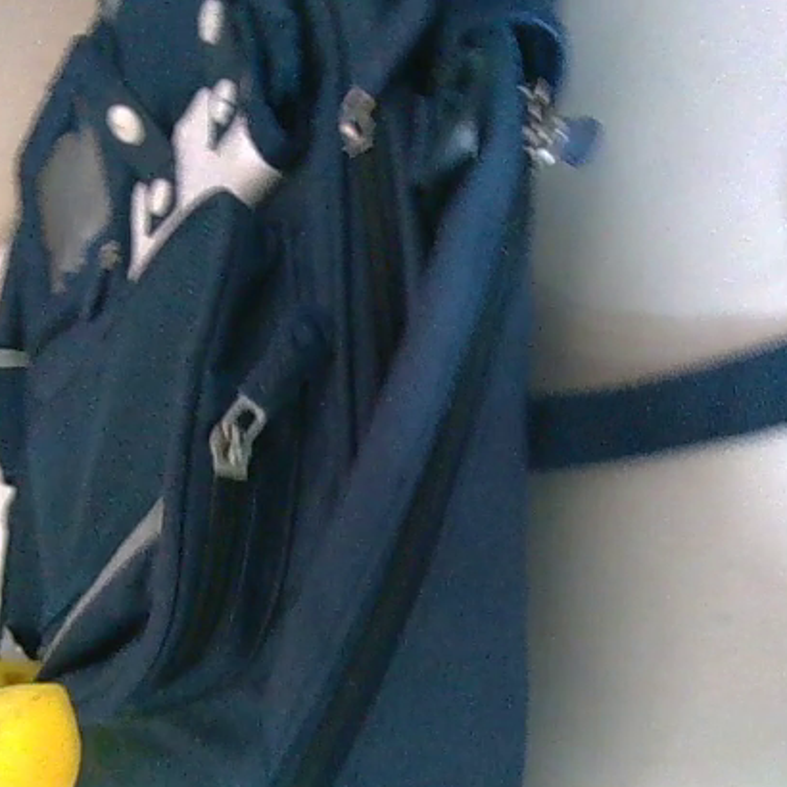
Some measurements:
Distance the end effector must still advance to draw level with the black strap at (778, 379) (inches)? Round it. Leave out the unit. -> 5
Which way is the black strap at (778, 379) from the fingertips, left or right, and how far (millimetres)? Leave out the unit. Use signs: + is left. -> -90
